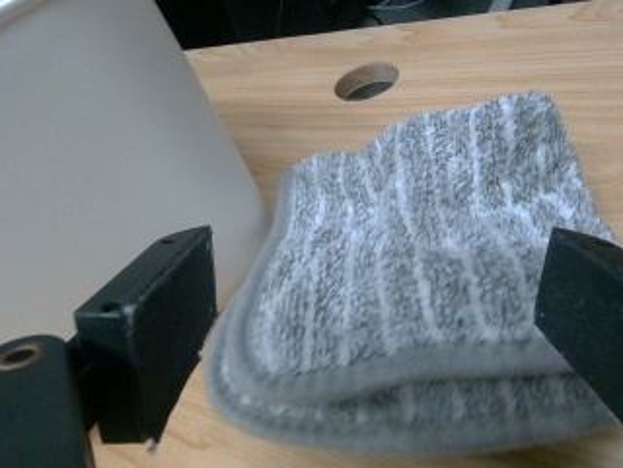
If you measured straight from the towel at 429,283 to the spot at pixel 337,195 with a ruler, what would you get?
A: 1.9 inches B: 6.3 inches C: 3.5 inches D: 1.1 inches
C
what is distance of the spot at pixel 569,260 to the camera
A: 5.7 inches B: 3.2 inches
B
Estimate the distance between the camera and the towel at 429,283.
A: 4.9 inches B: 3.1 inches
A
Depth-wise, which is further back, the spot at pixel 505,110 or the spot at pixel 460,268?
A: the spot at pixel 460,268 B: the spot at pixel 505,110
B
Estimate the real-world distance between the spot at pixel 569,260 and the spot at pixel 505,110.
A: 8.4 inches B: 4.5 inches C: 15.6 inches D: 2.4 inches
B
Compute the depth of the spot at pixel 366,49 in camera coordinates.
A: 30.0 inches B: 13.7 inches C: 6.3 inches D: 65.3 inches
B
